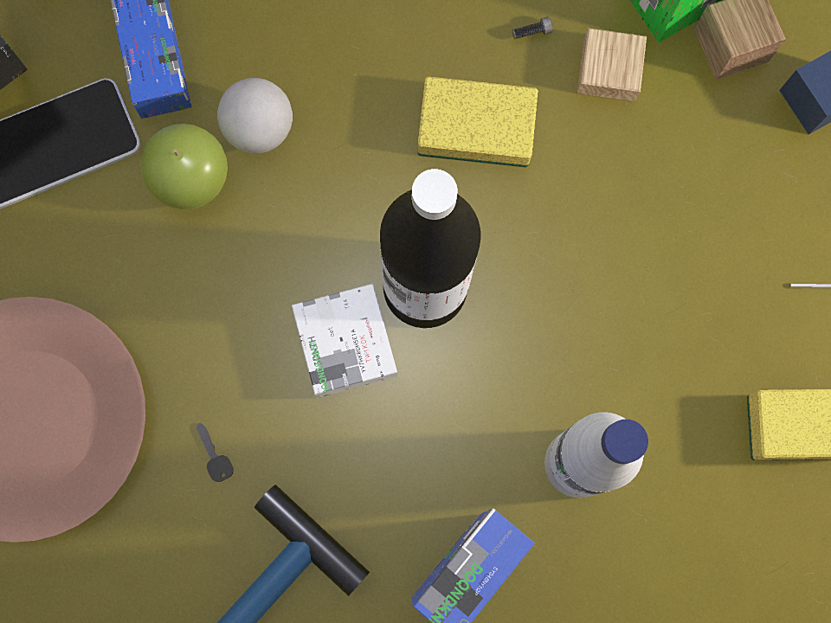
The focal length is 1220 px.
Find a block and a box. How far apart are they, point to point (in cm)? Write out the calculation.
Block: pixel (738, 35), depth ≈ 109.3 cm
Box: pixel (344, 341), depth ≈ 106.1 cm
Gap in the image plane ≈ 44.4 cm
Depth gap = 109.3 - 106.1 = 3.2 cm
Total distance = √(gap in the image plane² + depth gap²) = √(44.4² + 3.2²) = 44.5 cm
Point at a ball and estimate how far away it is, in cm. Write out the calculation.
Position in the image: (254, 115)
Edge pixels: (217, 115), (292, 115)
Size in pixels = 292 - 217 = 75 px
Real size ≈ 6.5 cm
Distance from the camera = focal length · real size / size in pixels = 1220 · 6.5 / 75 = 105.7 cm
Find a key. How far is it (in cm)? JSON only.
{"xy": [215, 460], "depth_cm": 106.6}
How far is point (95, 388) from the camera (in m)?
1.074
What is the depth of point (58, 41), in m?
1.141
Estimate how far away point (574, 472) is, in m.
0.931
